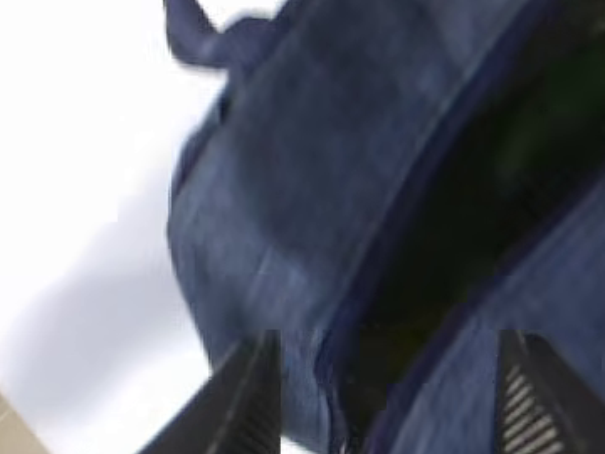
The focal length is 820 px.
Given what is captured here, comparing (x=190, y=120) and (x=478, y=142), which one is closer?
(x=478, y=142)

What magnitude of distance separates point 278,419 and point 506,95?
0.414ft

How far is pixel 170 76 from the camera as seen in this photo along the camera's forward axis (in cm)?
44.3

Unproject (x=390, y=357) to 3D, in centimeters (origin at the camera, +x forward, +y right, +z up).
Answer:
(20.6, 2.2, -3.3)

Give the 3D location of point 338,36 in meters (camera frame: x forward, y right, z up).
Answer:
(0.211, 0.009, 0.049)

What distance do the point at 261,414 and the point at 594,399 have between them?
1.61 inches

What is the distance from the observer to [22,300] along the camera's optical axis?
0.410m

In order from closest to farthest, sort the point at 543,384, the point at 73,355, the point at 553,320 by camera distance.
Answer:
the point at 543,384 < the point at 553,320 < the point at 73,355

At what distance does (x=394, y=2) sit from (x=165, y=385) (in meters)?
0.224

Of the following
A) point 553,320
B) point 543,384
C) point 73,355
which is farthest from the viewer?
point 73,355

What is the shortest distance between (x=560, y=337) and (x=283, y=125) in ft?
0.280

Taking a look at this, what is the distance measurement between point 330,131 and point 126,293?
0.713 feet

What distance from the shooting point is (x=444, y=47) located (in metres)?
0.210

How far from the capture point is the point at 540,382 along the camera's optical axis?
98 millimetres

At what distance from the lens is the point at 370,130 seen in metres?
0.208

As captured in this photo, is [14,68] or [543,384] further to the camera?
[14,68]

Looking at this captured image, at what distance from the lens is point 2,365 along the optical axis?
39.8 cm

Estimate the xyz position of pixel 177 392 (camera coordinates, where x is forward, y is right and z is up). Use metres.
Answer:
(0.373, -0.054, -0.073)

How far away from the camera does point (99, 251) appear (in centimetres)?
41.1

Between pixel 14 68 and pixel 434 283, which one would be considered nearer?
pixel 434 283

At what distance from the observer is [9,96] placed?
0.460 meters

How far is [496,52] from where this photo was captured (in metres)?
0.207

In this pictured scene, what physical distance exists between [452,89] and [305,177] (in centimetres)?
4.4
